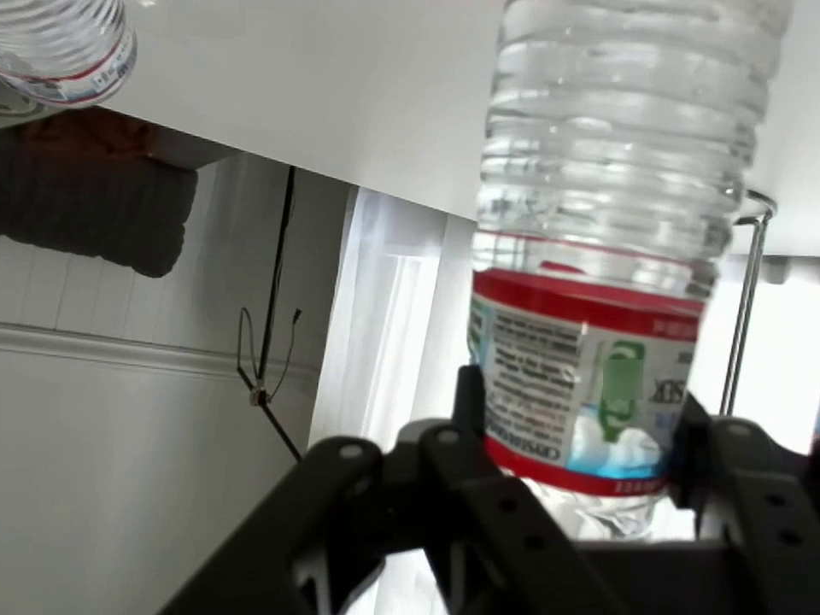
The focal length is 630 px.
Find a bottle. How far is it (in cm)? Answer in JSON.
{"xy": [629, 95], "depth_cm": 12.4}
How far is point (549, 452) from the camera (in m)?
0.133
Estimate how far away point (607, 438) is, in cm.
13.0
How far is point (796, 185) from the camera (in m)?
0.447
